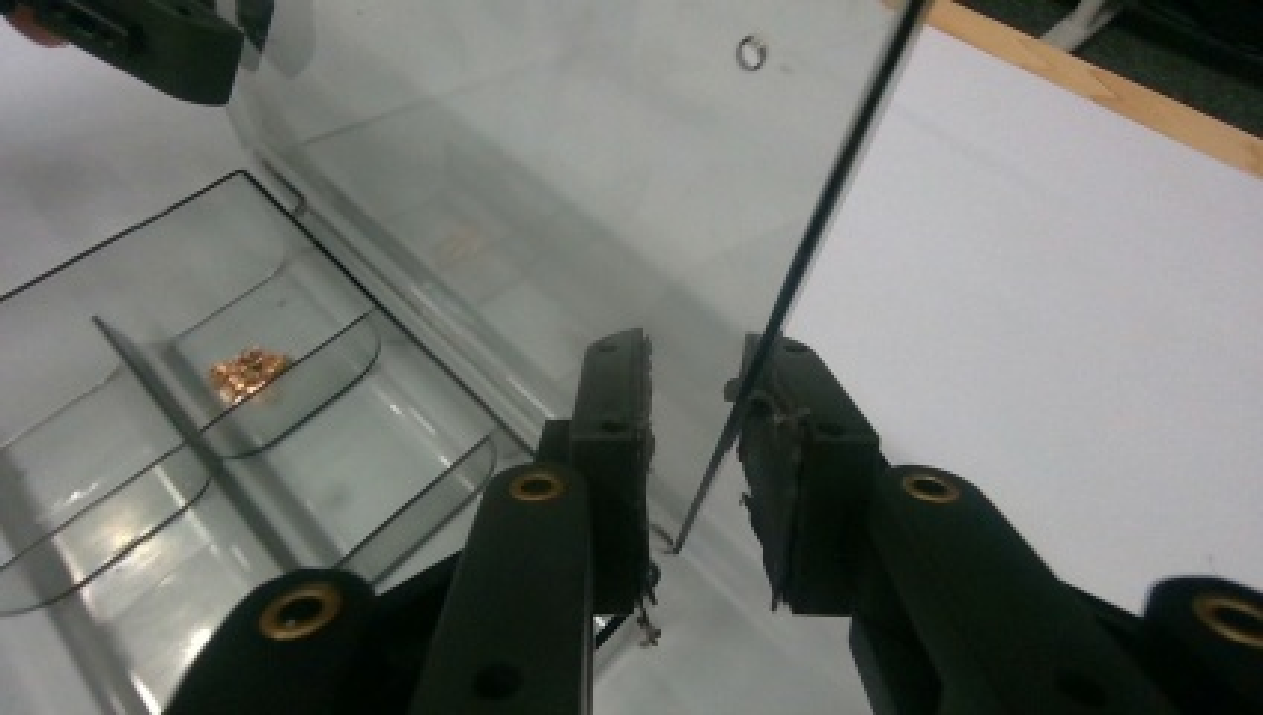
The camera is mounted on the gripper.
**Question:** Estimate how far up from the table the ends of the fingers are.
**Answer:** 9cm.

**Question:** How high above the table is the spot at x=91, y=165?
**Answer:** 0cm.

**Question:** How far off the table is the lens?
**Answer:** 19cm.

